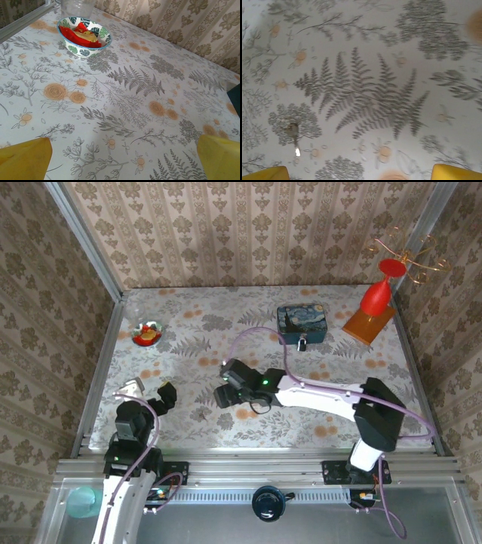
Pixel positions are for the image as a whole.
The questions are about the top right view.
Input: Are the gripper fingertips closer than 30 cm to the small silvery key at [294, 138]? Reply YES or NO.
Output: YES
